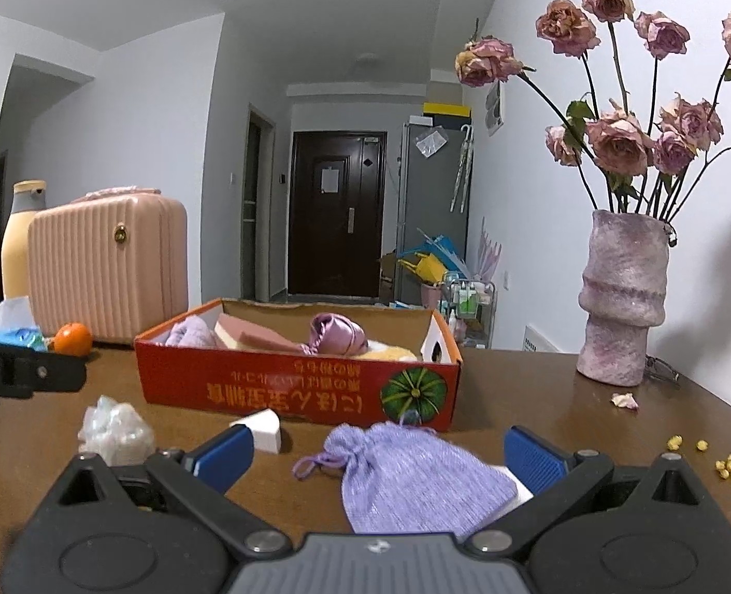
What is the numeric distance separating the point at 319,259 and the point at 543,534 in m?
4.96

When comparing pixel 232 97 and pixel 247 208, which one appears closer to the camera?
pixel 232 97

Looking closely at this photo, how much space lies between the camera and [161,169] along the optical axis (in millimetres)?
2597

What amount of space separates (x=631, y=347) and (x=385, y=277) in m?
4.27

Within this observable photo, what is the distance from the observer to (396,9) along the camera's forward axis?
2438 mm

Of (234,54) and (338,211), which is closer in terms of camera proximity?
(234,54)

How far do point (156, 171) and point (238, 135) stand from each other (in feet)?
2.83

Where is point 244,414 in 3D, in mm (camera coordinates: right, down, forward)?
(-120, 112, 352)

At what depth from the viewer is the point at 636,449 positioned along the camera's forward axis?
0.960 ft

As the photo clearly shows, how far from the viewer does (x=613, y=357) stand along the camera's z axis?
0.45 m

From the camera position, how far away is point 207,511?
0.06 meters

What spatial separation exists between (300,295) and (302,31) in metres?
3.23

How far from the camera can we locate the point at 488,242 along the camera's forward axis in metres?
2.24

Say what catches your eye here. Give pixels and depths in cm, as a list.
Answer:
- shiny mauve scrunchie (335, 334): 37.8 cm
- purple drawstring pouch (421, 477): 20.2 cm
- vase (623, 295): 42.8 cm
- red cardboard box (297, 386): 34.0 cm

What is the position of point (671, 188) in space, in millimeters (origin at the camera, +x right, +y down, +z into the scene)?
(389, -153, 368)

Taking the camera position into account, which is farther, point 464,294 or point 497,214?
point 497,214

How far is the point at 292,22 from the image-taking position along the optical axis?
8.795 ft

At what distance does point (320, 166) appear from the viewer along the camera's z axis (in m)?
4.74
